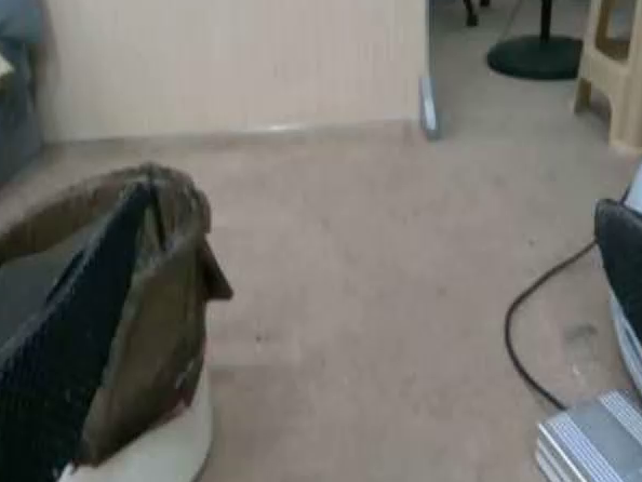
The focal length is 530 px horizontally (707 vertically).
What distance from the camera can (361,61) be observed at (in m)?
1.492

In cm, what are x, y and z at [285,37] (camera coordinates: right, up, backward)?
(-9.9, 43.6, -148.5)

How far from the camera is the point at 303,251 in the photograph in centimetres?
104.6

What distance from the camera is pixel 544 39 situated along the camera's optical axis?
1864 millimetres

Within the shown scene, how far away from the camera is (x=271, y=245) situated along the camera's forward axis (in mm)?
1071

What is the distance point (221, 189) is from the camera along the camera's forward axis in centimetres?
128.8

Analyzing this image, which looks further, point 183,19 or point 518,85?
point 518,85

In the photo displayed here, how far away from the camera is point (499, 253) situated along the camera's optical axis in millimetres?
976

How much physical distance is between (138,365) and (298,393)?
9.98 inches

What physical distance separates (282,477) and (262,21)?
1083 millimetres

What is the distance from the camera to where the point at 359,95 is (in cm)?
152.7

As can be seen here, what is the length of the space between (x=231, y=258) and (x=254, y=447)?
0.422m

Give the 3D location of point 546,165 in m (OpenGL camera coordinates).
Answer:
(0.543, 0.137, -1.246)

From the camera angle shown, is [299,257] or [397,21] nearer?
[299,257]

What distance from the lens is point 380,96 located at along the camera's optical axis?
1525 millimetres

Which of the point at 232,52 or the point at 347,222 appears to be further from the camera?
the point at 232,52

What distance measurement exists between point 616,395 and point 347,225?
1.944 ft

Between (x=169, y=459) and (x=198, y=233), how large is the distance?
201 mm

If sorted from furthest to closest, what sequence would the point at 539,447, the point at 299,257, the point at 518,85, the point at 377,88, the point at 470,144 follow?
the point at 518,85 → the point at 377,88 → the point at 470,144 → the point at 299,257 → the point at 539,447

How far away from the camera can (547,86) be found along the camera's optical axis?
1.682 metres

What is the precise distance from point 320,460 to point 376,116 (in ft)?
3.362

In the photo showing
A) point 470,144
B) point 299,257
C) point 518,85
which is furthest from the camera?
point 518,85

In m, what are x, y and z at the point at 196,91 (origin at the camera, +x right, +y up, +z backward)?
(-0.368, 0.334, -1.554)
